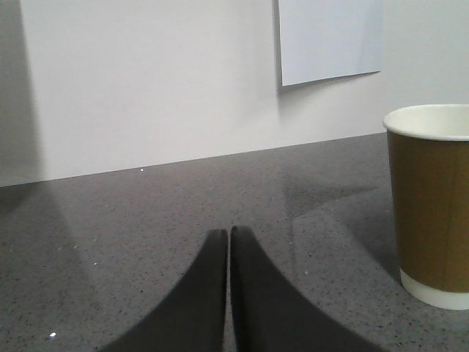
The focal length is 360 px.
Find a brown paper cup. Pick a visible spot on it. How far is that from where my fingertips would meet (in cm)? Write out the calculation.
Where the fingertips would meet: pixel (227, 249), depth ≈ 12.0 cm
Brown paper cup: pixel (427, 135), depth ≈ 22.4 cm
Ahead = object depth − fingertip depth = 22.4 − 12.0 = 10.4 cm
Right of the fingertips ≈ 12.4 cm
Down from the fingertips ≈ -4.5 cm
Straight-line distance = √(ahead² + right² + down²) = √(10.4² + 12.4² + (-4.5)²) = 16.8 cm
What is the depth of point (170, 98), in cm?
63.7
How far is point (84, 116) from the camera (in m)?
0.635
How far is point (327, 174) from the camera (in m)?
0.524
